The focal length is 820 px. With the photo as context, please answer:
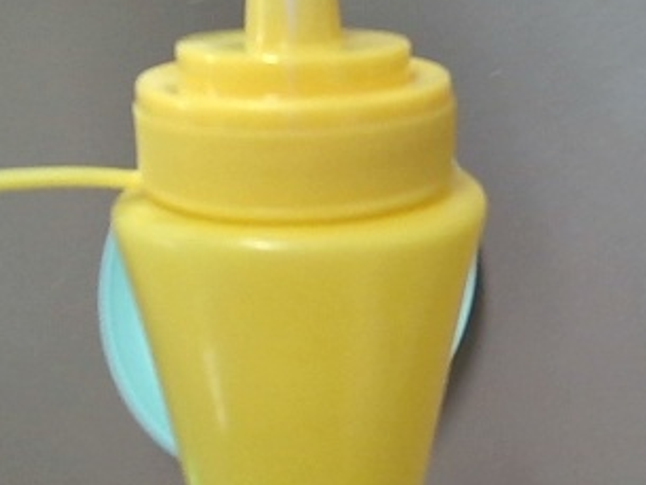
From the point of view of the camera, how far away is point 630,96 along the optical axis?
0.37m

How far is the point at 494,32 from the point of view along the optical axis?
1.328 feet

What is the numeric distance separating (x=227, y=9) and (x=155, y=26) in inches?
1.88

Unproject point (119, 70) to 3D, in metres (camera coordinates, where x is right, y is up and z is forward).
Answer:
(-0.117, 0.099, 0.501)

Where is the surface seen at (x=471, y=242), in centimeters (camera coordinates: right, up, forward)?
(2.2, 0.0, 12.0)

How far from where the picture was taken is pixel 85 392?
457 millimetres

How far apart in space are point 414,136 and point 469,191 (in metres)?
0.02

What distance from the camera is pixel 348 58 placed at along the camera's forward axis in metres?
0.08

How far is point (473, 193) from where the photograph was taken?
0.13 m

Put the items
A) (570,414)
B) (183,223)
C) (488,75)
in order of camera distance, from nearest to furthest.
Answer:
1. (183,223)
2. (570,414)
3. (488,75)

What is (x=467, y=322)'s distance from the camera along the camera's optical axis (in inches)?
14.72

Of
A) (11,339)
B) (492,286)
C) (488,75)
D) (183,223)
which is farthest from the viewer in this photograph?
(11,339)

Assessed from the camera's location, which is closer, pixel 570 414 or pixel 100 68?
pixel 570 414

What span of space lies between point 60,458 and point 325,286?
41.9cm

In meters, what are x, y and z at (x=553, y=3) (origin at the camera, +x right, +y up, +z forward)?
(0.111, 0.114, 0.395)

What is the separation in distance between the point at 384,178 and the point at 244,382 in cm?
2.4

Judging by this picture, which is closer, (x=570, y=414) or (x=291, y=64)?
(x=291, y=64)

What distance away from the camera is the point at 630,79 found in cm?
37.0

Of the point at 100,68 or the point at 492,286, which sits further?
the point at 100,68

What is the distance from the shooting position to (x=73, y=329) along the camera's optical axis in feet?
1.54

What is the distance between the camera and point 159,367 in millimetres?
87

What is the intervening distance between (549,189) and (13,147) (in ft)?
1.08

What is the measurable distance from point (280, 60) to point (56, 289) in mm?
431
